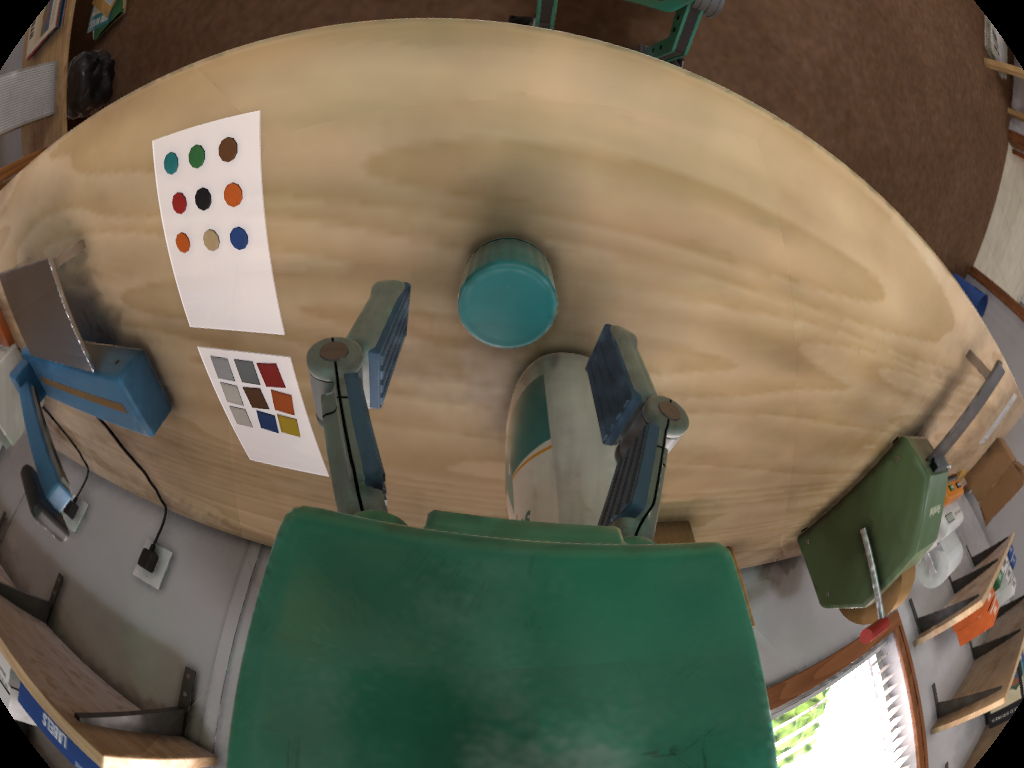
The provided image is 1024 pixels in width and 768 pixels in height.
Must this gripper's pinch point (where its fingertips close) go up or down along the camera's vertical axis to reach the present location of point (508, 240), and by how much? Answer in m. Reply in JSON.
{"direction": "up", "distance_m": 0.060}

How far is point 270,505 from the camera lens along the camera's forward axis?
0.382 m

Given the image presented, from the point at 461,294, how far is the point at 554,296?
0.144 ft

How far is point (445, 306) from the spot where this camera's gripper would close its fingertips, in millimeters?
96

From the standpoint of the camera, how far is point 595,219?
17.5 centimetres

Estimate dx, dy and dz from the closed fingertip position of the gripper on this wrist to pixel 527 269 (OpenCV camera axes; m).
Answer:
(0.010, -0.036, 0.031)

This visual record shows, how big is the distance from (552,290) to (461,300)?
0.043m

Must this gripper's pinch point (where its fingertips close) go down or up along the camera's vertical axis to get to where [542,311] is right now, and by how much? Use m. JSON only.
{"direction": "up", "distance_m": 0.020}

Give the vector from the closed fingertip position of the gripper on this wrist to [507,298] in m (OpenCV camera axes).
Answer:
(0.001, -0.025, 0.041)

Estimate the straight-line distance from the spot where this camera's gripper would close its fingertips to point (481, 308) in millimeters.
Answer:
51

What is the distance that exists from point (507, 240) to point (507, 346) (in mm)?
56

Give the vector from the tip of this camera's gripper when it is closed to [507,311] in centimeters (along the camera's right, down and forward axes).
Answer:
(0.1, -2.0, 4.6)

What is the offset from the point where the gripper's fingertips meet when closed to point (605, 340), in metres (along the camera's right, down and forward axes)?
(0.036, -0.001, 0.001)

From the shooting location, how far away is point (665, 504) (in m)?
0.365

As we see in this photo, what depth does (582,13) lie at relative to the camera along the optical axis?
57.8cm

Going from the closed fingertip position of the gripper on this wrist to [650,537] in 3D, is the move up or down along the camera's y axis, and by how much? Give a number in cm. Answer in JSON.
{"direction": "down", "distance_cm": 5.0}

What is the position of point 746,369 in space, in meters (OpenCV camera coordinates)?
(0.182, -0.011, 0.240)

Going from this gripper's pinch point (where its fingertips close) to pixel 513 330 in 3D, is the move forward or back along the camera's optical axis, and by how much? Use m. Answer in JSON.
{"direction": "forward", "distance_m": 0.053}

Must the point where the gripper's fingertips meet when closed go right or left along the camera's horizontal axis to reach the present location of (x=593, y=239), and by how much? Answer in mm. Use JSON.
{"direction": "right", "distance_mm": 47}

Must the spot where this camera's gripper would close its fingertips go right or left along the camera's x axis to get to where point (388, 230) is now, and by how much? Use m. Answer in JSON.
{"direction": "left", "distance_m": 0.064}
